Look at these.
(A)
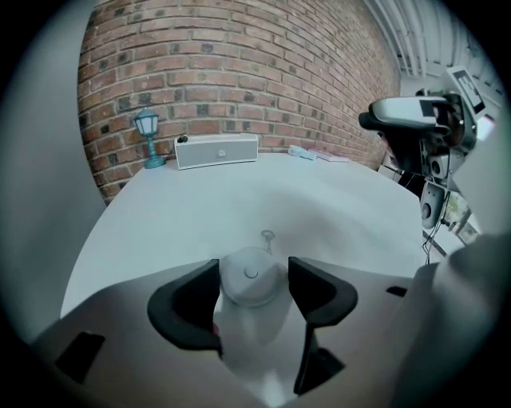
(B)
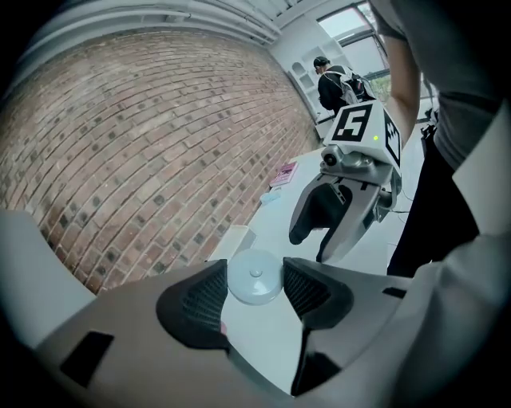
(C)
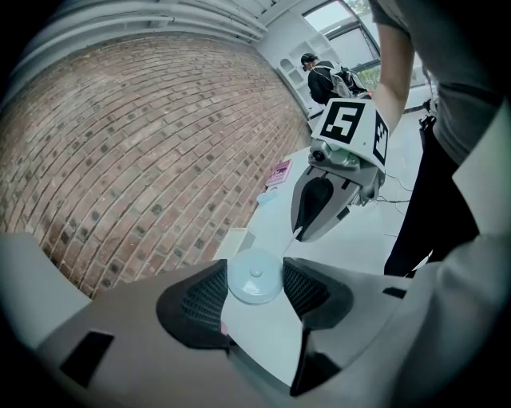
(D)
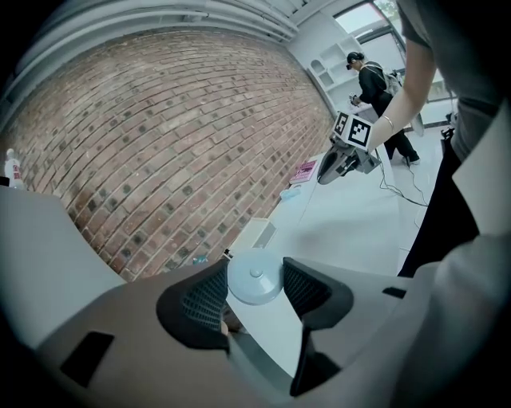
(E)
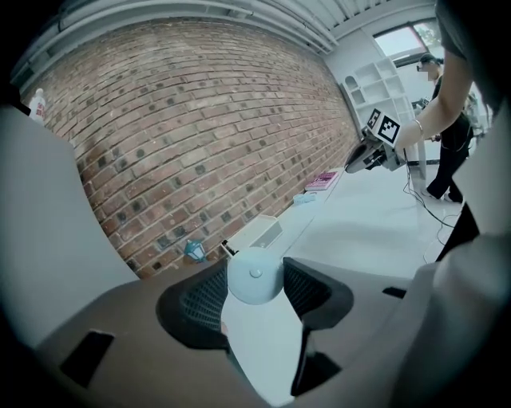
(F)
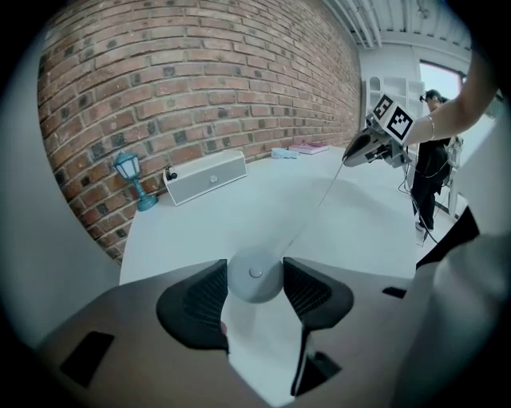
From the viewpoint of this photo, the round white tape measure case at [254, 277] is 0.084 metres away.
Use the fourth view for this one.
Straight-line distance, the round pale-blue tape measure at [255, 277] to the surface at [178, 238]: 0.490 metres.
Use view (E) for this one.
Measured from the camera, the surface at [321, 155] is 0.932 metres away.
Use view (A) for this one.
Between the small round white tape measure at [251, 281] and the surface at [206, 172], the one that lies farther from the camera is the surface at [206, 172].
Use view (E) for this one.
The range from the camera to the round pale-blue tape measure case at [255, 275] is 0.086 metres.
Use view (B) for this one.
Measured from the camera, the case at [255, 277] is 0.086 metres away.
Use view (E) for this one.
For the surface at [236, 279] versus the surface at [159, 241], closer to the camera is the surface at [236, 279].
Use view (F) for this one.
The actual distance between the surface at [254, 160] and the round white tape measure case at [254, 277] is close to 0.555 metres.
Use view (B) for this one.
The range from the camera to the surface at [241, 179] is 0.696 metres.
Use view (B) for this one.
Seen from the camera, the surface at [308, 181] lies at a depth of 0.627 metres.
